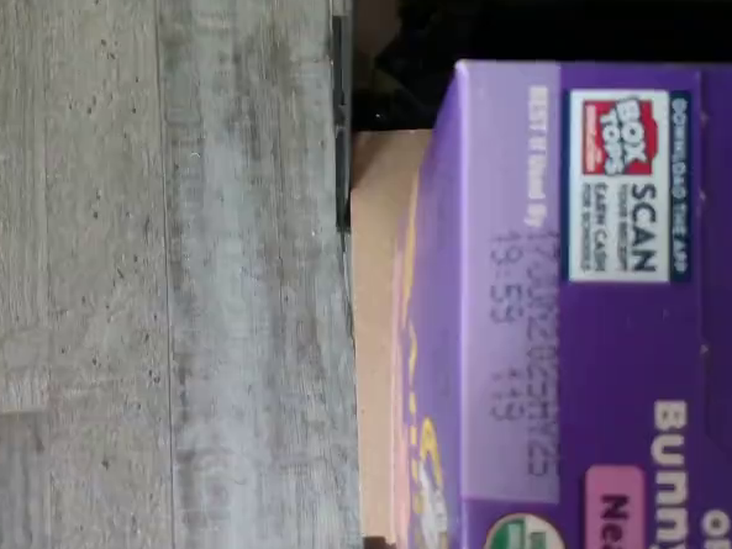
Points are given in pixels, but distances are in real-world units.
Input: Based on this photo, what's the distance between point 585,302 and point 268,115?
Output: Roughly 11.9 in.
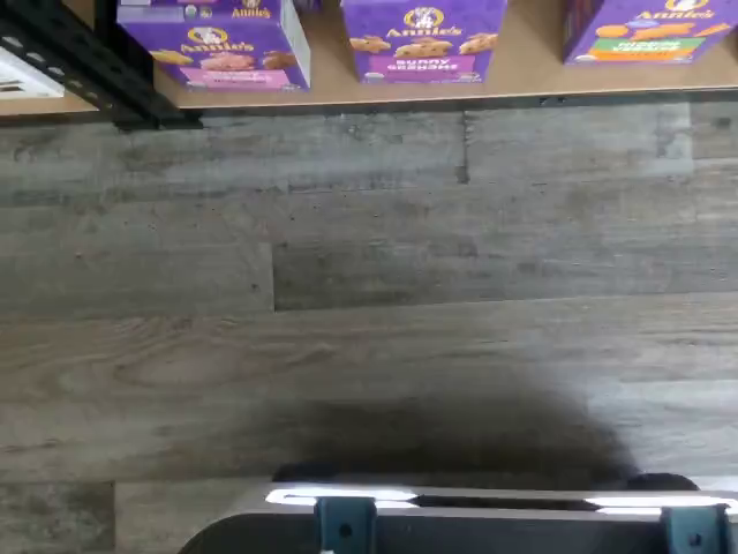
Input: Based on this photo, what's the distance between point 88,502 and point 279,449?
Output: Roughly 9.4 in.
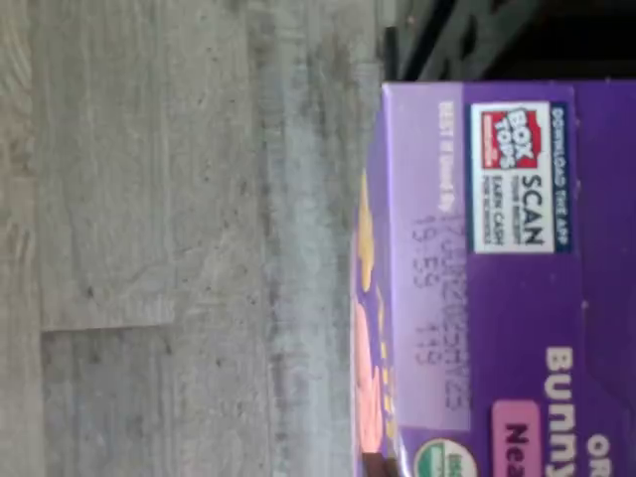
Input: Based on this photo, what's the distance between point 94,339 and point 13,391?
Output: Roughly 2.3 in.
